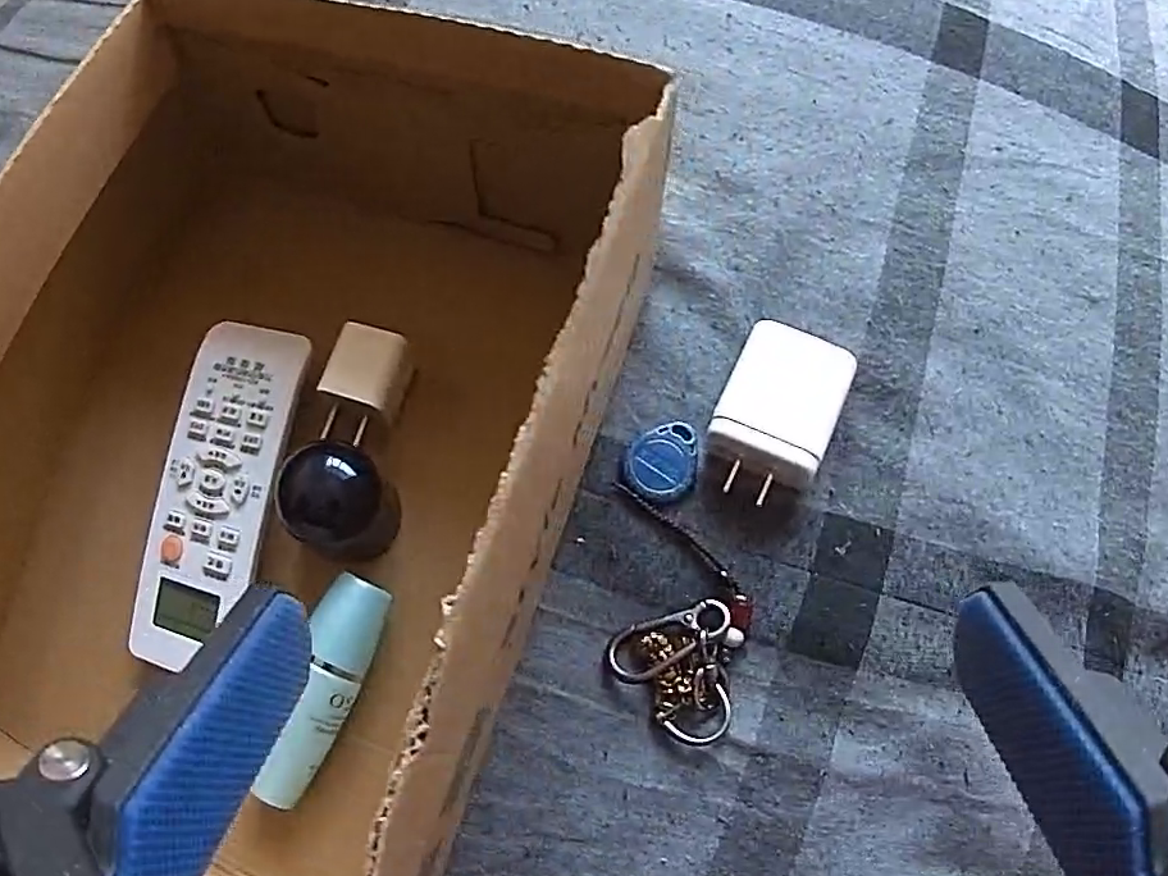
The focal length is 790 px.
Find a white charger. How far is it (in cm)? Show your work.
Position in the image: (776, 414)
Endpoints: (754, 468), (809, 334)
Size in the image = √((809 − 754)² + (468 − 334)²) = 145 px
Real size ≈ 5.4 cm
Depth = focal length × real size / size in the image = 790 × 5.4 / 145 = 29.4 cm
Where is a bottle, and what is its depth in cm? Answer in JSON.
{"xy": [348, 616], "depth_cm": 23.6}
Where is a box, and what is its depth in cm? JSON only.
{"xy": [306, 165], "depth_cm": 31.3}
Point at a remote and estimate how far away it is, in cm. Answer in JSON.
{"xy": [242, 384], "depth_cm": 26.5}
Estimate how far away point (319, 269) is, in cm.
31.1
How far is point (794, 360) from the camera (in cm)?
28.3
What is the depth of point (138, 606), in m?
0.24
